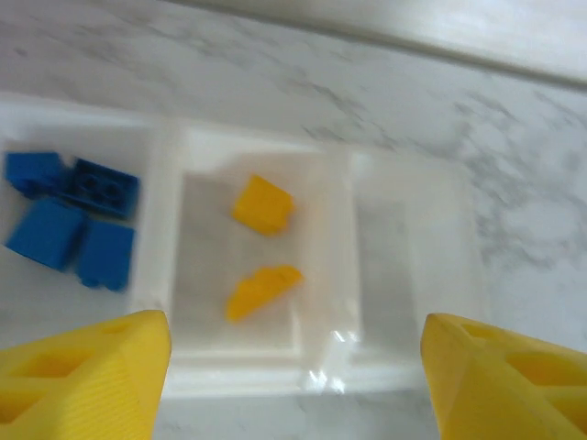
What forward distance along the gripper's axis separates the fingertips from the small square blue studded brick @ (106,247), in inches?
About 5.3 in.
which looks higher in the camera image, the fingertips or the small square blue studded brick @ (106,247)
The small square blue studded brick @ (106,247).
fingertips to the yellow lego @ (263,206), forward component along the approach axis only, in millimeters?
About 184 mm.
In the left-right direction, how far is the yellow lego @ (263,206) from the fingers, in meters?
0.027 m left.
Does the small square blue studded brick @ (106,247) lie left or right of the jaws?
Left.
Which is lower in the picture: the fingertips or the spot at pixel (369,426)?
The spot at pixel (369,426).
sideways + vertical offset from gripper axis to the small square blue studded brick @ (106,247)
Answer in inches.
5.2 in left, then 2.6 in down.
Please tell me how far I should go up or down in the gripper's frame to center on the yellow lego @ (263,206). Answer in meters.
0.060 m down.
